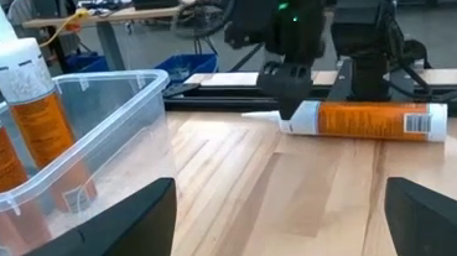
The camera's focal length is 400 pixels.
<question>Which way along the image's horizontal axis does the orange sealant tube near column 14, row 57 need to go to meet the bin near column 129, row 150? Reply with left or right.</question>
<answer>right</answer>
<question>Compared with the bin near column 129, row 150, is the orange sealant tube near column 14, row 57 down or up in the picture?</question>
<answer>up</answer>
